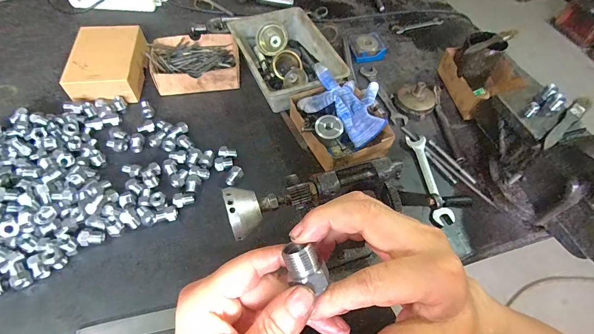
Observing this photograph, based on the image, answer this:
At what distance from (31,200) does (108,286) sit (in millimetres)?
177

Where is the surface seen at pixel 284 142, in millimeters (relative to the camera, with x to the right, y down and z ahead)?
(-23, -45, 595)

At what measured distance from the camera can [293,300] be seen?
6.76 inches

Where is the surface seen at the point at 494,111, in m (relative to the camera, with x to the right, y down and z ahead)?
(0.335, -0.095, 0.550)

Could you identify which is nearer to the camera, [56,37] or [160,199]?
[160,199]

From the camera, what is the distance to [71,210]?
1.540 feet

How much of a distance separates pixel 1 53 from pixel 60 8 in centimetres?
19.5

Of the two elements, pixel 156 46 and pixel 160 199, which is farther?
pixel 156 46

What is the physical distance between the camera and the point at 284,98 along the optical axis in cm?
59.7

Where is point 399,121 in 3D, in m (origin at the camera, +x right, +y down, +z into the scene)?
(0.201, -0.090, 0.637)

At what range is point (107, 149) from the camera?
55.2cm

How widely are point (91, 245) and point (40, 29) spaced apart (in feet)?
2.01

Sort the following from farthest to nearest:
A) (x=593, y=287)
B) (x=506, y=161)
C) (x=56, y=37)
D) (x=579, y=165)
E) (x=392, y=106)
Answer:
(x=593, y=287) > (x=56, y=37) > (x=392, y=106) > (x=506, y=161) > (x=579, y=165)

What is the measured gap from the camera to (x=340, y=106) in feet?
1.80

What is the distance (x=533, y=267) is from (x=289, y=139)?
106.6cm

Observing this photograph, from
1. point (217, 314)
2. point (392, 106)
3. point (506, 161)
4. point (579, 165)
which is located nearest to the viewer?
point (217, 314)

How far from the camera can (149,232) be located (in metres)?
0.47

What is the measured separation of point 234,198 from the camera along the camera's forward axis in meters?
0.31

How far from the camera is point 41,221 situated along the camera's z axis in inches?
17.35

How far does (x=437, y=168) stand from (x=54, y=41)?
88.0 cm

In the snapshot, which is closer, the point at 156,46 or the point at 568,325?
the point at 156,46

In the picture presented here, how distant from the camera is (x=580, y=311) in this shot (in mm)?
1072

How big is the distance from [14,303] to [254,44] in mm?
607
